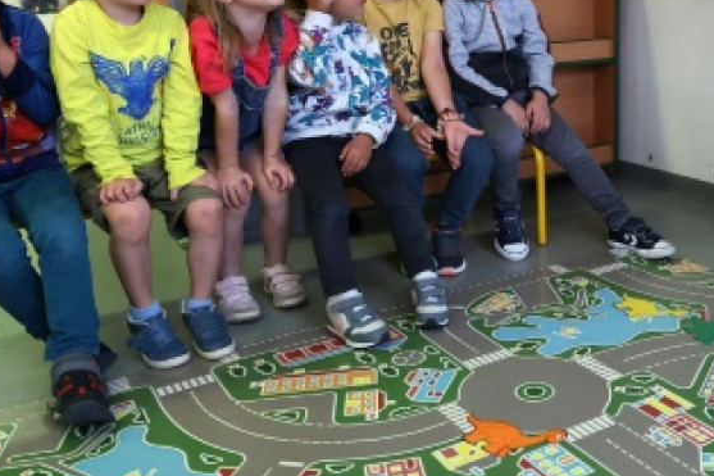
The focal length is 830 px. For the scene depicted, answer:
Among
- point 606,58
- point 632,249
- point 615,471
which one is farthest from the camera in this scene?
point 606,58

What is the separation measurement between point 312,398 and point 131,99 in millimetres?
722

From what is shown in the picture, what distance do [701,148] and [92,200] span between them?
5.94 feet

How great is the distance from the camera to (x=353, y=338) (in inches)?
71.4

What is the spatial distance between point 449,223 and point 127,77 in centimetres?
85

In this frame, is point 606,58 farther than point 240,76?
Yes

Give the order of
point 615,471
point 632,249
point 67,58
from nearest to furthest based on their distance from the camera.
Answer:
point 615,471, point 67,58, point 632,249

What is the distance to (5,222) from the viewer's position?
1.79 metres

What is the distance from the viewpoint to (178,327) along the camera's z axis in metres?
2.03

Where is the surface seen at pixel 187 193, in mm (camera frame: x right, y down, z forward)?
(-333, -99, 1872)

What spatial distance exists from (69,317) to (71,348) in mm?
57

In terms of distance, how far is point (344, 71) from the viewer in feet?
6.59

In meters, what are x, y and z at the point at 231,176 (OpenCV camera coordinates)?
(-0.25, -0.14, 1.91)

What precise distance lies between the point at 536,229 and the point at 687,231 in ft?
1.48

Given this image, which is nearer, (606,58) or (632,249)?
(632,249)

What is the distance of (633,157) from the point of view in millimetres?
2897

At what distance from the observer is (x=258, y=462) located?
143cm

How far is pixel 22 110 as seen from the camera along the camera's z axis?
1.84 m

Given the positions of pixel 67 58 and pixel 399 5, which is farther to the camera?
pixel 399 5

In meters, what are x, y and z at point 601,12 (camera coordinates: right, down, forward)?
(0.85, -0.79, 2.77)

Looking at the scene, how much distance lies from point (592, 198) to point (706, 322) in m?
0.63

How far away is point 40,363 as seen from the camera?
6.34ft

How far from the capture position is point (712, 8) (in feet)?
7.90
